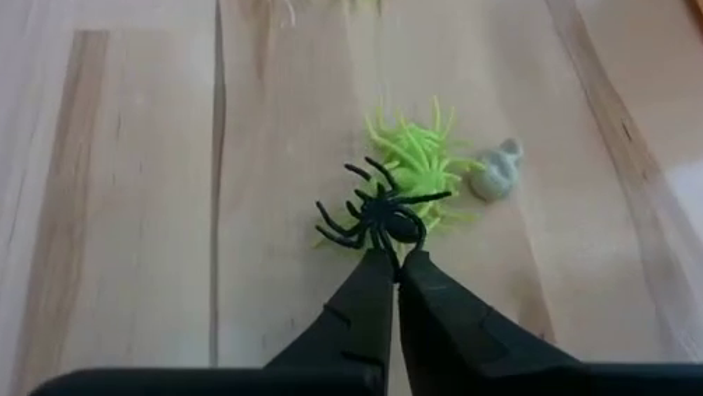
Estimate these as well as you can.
From the viewpoint of this photo, point [175, 163] is 12.7 centimeters away.
The black spider near [383, 216] appears at a camera distance of 12.2 centimeters.
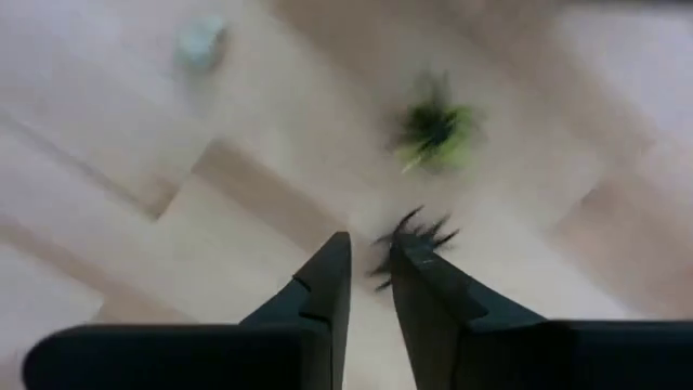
From the viewpoint of this photo, point [447, 236] is 14.1 centimeters away.
Point [42, 224] appears at a camera distance of 13.5 centimeters.
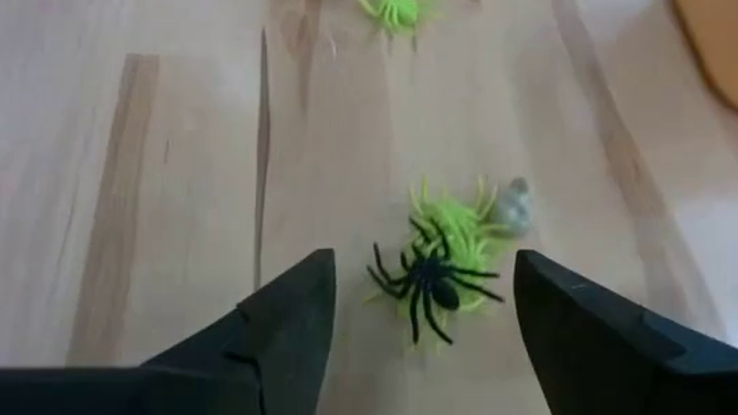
From the viewpoint of this photo, the table near [173, 161] is 13.7 centimeters away.
The yellow-green spider near [458, 227] appears at a camera distance of 13.5 centimeters.
